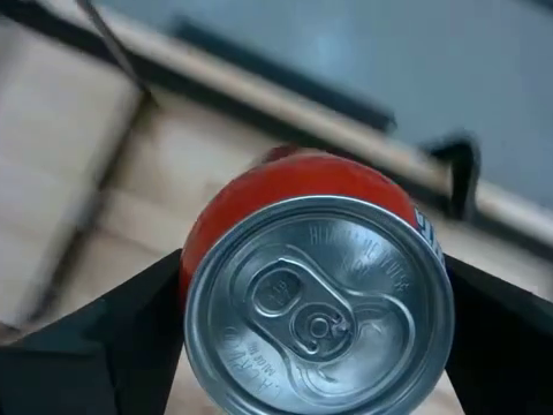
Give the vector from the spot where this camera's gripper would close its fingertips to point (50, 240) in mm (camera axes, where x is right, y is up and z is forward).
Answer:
(-175, -6, 161)

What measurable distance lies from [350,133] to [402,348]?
0.277m

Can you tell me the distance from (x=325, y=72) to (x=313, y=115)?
2.996 feet

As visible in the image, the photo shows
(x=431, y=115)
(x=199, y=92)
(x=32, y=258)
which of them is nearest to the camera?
(x=32, y=258)

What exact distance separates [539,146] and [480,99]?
0.244 meters

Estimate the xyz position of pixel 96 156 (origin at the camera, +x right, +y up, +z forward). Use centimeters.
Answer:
(-13.4, 3.8, 27.7)

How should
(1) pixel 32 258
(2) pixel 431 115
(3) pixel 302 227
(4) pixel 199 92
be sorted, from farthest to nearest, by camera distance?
(2) pixel 431 115 → (4) pixel 199 92 → (1) pixel 32 258 → (3) pixel 302 227

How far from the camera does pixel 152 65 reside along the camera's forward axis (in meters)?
0.310

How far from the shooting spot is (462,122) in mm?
1182

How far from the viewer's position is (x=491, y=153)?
1.175 meters

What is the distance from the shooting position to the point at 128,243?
0.319 m

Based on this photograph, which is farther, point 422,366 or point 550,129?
point 550,129

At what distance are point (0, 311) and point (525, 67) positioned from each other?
1480 mm

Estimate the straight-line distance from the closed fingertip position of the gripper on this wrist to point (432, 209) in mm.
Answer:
260

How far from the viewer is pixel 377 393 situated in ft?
0.254

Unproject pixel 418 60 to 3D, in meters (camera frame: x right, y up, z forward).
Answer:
(0.457, 0.472, 1.189)

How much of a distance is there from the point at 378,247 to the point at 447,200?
0.288 metres

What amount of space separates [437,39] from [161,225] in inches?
47.51

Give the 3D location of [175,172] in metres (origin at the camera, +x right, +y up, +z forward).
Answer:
(-0.088, 0.031, 0.326)

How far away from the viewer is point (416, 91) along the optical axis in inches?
46.71

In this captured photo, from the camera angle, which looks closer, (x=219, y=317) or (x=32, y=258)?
(x=219, y=317)

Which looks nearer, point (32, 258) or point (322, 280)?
point (322, 280)

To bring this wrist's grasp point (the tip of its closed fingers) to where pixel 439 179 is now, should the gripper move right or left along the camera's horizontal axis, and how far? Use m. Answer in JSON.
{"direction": "right", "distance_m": 0.137}

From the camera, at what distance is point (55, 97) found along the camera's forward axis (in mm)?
278

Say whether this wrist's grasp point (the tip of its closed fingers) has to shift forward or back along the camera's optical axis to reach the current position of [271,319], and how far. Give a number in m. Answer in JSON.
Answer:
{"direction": "back", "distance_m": 0.034}

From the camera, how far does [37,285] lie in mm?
266

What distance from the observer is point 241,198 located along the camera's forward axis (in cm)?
7.9
